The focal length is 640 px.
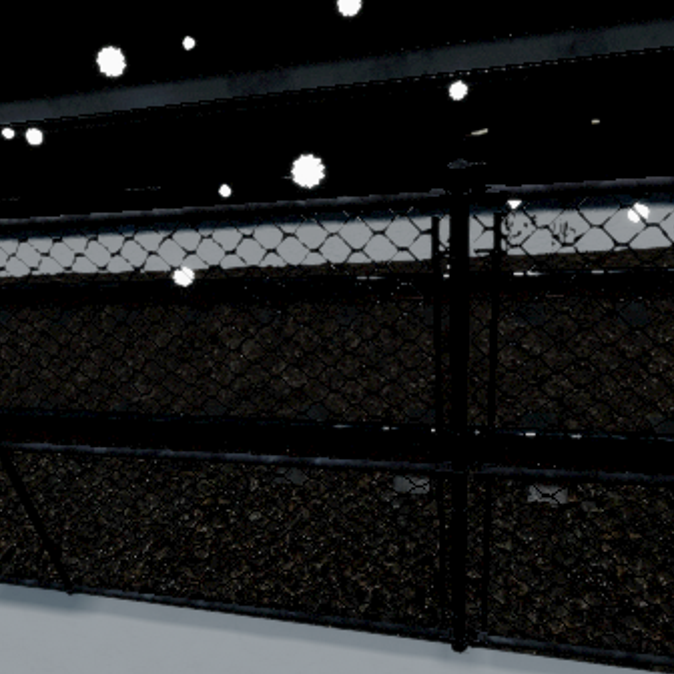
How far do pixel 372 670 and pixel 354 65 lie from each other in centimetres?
574

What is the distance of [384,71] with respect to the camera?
664 cm

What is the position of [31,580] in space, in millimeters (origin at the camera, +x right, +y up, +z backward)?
(-1704, -1352, -3344)

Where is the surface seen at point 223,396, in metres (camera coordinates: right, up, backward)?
(-0.86, -0.45, -4.69)

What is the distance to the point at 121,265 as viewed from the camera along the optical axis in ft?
24.1

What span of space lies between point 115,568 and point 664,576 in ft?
9.23

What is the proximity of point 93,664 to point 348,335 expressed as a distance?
3.09 meters

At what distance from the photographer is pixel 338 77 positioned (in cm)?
674

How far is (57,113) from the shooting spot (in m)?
7.42

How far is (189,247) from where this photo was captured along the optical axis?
24.4 ft

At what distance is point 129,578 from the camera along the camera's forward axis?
133 inches

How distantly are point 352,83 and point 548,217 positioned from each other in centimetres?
242

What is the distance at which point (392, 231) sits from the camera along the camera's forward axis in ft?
23.3

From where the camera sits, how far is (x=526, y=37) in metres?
6.38

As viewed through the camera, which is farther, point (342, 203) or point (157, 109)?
point (157, 109)

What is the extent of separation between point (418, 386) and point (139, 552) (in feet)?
7.13

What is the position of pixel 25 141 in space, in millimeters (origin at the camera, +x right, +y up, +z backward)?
(-3852, 2382, -7760)

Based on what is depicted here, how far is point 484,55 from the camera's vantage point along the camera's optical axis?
6.45m

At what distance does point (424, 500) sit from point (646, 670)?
1.28 m
